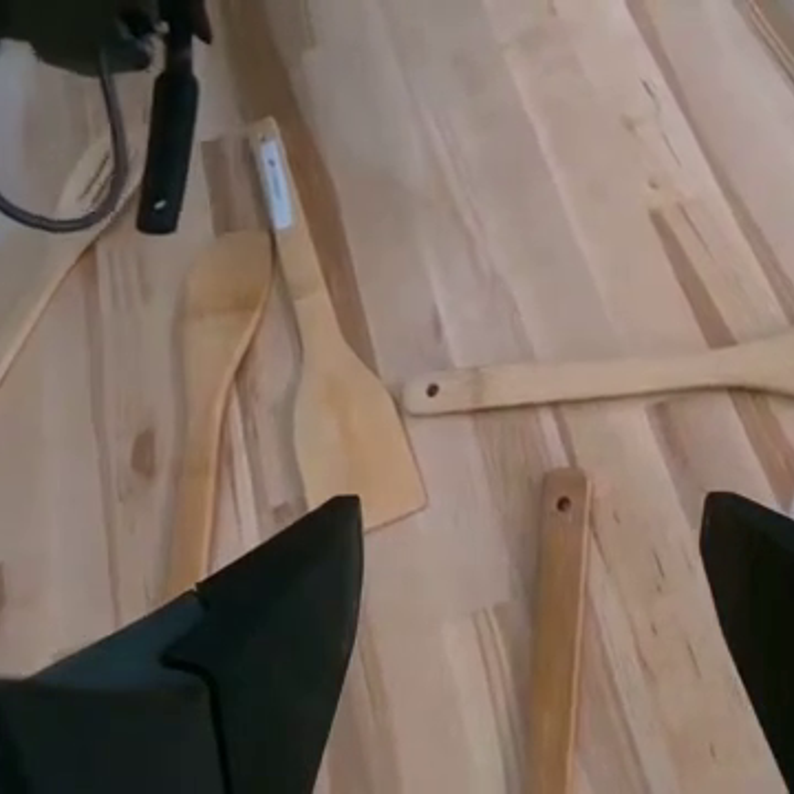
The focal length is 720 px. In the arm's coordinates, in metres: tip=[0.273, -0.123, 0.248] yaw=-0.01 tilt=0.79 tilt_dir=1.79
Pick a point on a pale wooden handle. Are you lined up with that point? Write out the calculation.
Pale wooden handle: pixel (559, 618)
Going straight down, the gripper lands at: (618, 645)
Gap right in the picture ≈ -0.027 m
Gap up in the picture ≈ 0.013 m
Picture right, in the arm's axes = (cos(yaw), sin(yaw)) = (cos(-0.01), sin(-0.01)) = (1.000, -0.010)
Picture up, in the arm's axes = (-sin(yaw), cos(yaw)) = (0.010, 1.000)
Move = gap right * picture right + gap up * picture up = -0.027 * (1.000, -0.010) + 0.013 * (0.010, 1.000) = (-0.027, 0.013) m
Goal = tip + move = (0.273, -0.123) + (-0.027, 0.013) = (0.246, -0.110) m
Length of the move = sqrt((-0.027)^2 + 0.013^2) = 0.030 m
Lined up (within 0.02 m)? 0.030 >= 0.02, so no
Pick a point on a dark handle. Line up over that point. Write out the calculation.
Dark handle: pixel (177, 87)
Going straight down, the gripper lands at: (618, 645)
Gap right in the picture ≈ -0.241 m
Gap up in the picture ≈ 0.322 m
Picture right, in the arm's axes = (cos(yaw), sin(yaw)) = (cos(-0.01), sin(-0.01)) = (1.000, -0.010)
Picture up, in the arm's axes = (-sin(yaw), cos(yaw)) = (0.010, 1.000)
Move = gap right * picture right + gap up * picture up = -0.241 * (1.000, -0.010) + 0.322 * (0.010, 1.000) = (-0.238, 0.324) m
Goal = tip + move = (0.273, -0.123) + (-0.238, 0.324) = (0.035, 0.201) m
Length of the move = sqrt((-0.238)^2 + 0.324^2) = 0.402 m
Already lined up (within 0.02 m)? 0.402 >= 0.02, so no
